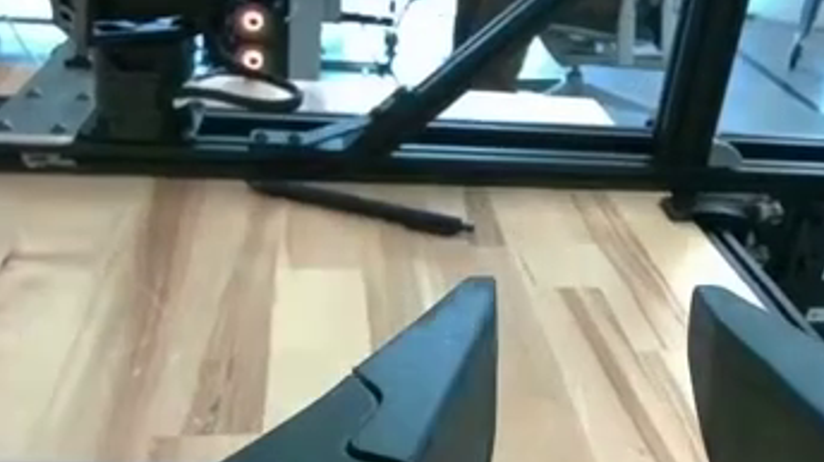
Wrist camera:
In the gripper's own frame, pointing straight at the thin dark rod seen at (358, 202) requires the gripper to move down.
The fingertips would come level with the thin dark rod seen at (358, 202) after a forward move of 13.7 inches.
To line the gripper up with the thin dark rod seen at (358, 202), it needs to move 4.4 inches to the left.
